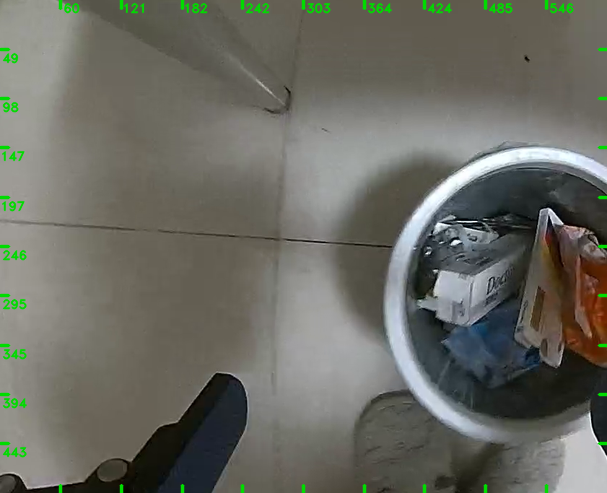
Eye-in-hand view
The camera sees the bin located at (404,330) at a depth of 336 millimeters.
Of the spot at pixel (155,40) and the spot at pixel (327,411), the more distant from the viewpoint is the spot at pixel (327,411).
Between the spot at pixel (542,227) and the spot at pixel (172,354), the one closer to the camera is the spot at pixel (542,227).
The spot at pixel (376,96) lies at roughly 580 millimeters from the camera.
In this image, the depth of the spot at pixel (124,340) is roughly 673 millimeters.
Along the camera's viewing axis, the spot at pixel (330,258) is 598 millimeters out.
